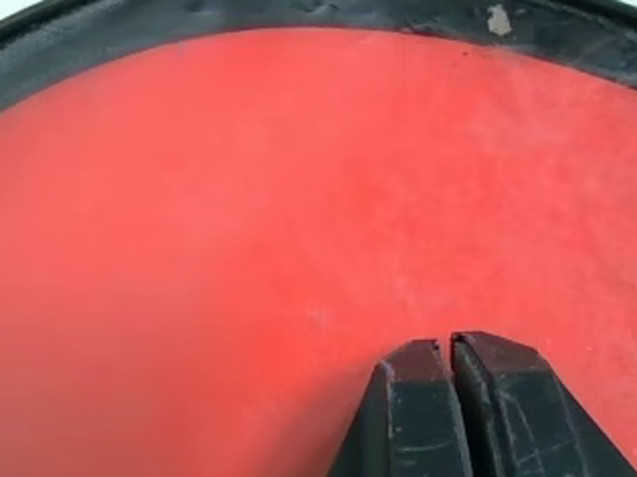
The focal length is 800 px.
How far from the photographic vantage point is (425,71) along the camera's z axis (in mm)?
141

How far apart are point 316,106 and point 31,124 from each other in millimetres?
46

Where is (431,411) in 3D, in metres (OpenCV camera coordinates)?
(0.011, 0.017, 0.078)

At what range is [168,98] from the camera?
137 millimetres

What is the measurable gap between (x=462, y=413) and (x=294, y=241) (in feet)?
0.15

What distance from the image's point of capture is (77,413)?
4.04 inches

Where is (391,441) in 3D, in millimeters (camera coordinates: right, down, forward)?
(7, 19, 74)

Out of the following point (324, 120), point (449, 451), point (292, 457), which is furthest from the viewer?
point (324, 120)

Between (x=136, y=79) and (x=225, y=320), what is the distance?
0.05 metres

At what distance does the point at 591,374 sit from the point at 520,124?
0.05 metres

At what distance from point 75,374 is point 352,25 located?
8.2cm

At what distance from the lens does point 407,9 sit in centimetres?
15.2

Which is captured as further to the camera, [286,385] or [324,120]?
[324,120]

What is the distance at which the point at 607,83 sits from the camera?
14.1 centimetres

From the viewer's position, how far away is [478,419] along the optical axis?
0.08 metres

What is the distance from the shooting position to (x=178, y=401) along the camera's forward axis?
103mm

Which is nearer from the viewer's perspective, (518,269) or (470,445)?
(470,445)

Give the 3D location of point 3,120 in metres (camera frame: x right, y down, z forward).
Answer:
(-0.051, -0.019, 0.133)

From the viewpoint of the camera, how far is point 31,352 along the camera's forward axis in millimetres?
108

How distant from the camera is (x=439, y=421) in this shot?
7.6 cm

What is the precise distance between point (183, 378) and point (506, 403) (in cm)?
4.7

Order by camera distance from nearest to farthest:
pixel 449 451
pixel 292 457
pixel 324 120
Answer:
pixel 449 451, pixel 292 457, pixel 324 120

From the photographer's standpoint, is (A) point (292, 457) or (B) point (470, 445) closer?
(B) point (470, 445)
